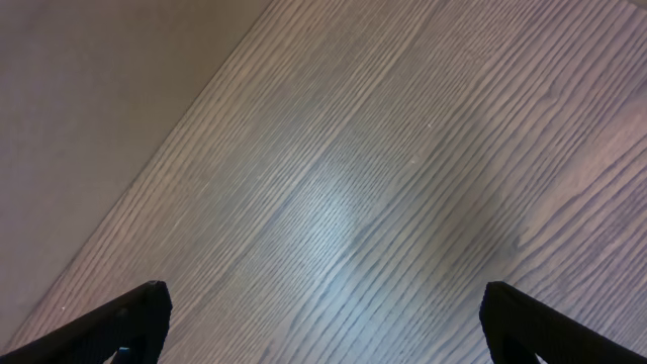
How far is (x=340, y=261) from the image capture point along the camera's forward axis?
1.120ft

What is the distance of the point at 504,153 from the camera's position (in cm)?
32.2

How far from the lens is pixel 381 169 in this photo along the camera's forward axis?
1.128 feet

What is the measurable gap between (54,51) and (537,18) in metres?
0.436

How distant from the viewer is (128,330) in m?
0.077

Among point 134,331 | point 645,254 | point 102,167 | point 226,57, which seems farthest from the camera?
point 226,57

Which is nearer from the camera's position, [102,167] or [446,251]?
[446,251]

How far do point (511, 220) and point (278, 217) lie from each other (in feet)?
0.768

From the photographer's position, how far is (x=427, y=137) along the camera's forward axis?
33.9cm

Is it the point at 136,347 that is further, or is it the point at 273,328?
the point at 273,328

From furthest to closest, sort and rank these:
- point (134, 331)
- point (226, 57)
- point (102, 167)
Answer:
point (226, 57) > point (102, 167) > point (134, 331)

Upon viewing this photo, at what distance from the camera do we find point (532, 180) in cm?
31.4

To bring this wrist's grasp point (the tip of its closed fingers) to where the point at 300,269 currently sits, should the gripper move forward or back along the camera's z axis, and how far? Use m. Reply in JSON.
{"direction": "forward", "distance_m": 0.254}

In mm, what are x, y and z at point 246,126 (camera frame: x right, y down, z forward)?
(-86, -62, 380)

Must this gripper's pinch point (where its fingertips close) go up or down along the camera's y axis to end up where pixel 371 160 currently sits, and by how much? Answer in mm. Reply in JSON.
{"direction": "up", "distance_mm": 56}

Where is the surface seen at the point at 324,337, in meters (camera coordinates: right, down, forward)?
(0.004, 0.161, 0.336)

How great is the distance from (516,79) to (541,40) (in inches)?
1.82

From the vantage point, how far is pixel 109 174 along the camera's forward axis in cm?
36.9

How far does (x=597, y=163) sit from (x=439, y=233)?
0.159 metres

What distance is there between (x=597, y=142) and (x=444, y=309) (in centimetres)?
21.6

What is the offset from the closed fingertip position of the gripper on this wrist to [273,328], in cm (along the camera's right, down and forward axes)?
(-5.0, 12.2, 25.3)

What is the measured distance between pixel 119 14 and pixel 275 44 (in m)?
0.163

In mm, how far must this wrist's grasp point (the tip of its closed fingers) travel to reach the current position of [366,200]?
254

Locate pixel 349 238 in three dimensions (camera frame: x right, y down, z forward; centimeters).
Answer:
(3.0, 6.0, 34.2)

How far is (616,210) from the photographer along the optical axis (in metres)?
0.297

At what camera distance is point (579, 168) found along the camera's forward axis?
0.307 m

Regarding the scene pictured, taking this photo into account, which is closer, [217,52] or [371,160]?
[371,160]
